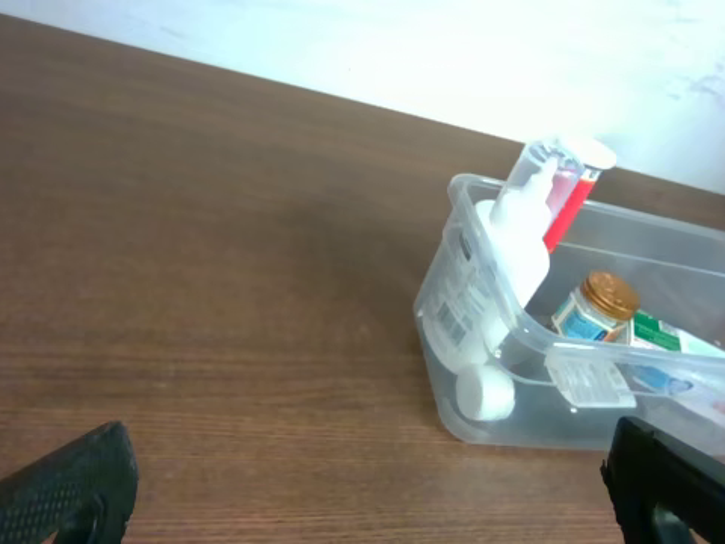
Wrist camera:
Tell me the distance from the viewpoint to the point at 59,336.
About 24.7 cm from the camera.
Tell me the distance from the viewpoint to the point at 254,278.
About 31.9 cm from the camera.
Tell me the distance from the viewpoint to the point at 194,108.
About 46.0 cm from the camera.
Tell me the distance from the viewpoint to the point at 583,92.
About 62.3 cm from the camera.
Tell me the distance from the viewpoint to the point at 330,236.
About 37.7 cm from the camera.
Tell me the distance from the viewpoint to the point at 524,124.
About 64.3 cm from the camera.
